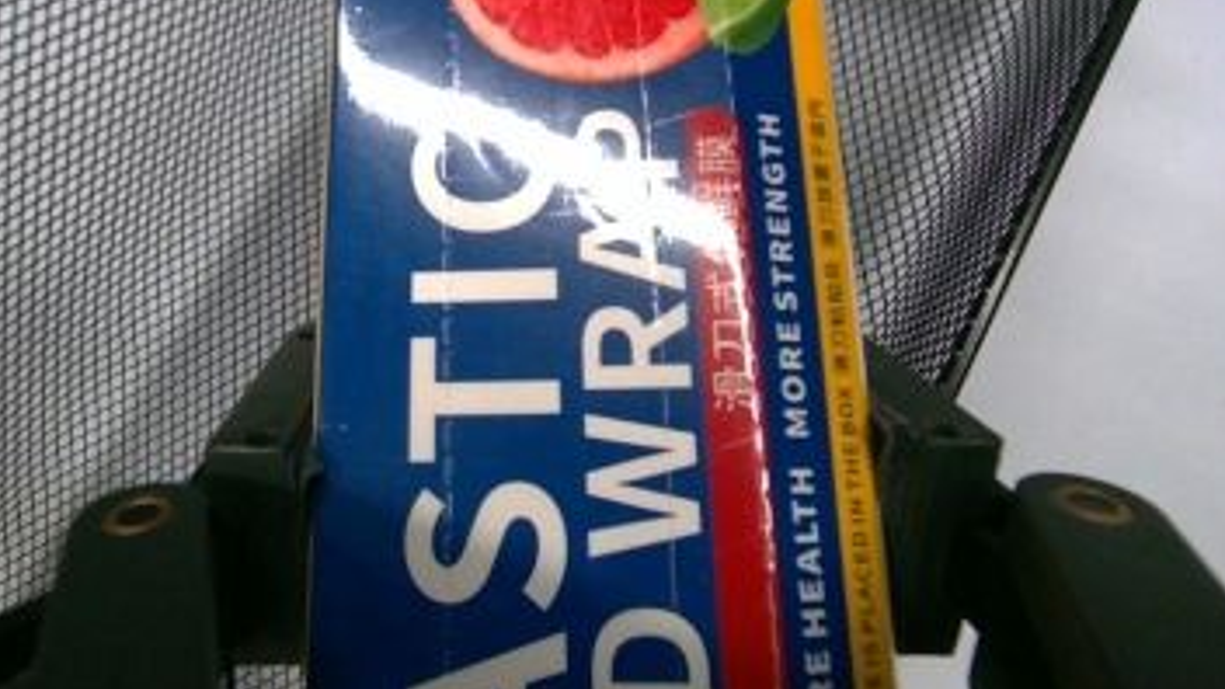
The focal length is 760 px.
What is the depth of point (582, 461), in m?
0.073
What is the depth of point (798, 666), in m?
0.069
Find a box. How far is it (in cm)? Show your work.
Location: (568, 419)
Endpoints: (321, 313), (854, 313)
Apparent span = 854 - 321 = 533 px
True span: about 5.4 cm
Distance = focal length * true span / apparent span = 760 * 5.4 / 533 = 7.7 cm
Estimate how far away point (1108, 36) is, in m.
0.135
